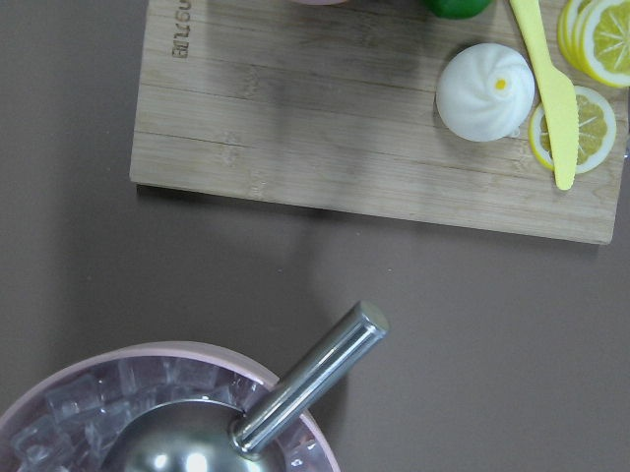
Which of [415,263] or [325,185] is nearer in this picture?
[325,185]

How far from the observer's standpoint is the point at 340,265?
0.324m

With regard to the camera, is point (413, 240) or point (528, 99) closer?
point (528, 99)

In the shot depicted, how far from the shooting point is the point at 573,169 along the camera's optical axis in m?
0.306

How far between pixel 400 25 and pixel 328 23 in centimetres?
4.7

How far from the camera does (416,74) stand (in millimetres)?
301

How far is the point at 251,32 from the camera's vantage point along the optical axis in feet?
0.967

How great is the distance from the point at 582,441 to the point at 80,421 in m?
0.346

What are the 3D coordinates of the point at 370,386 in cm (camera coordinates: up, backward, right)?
(-11.1, -33.2, 4.0)

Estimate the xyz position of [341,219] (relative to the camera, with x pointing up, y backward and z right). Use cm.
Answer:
(1.0, -32.1, 1.8)

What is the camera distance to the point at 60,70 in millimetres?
306

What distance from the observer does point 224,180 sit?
0.302 metres

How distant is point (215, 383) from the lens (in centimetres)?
24.6

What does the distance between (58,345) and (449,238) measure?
0.288 metres

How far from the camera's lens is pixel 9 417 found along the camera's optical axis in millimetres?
229

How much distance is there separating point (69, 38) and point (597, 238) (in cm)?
38.6

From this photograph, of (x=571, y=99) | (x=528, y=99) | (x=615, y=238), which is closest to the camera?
(x=528, y=99)

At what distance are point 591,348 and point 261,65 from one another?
0.310 meters

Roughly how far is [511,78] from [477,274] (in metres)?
0.135

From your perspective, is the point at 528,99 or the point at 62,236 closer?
the point at 528,99

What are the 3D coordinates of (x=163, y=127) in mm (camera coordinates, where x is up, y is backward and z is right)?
(70, -298, -100)

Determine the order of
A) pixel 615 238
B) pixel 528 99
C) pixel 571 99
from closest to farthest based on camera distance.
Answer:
pixel 528 99, pixel 571 99, pixel 615 238

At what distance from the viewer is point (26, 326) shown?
0.321 meters
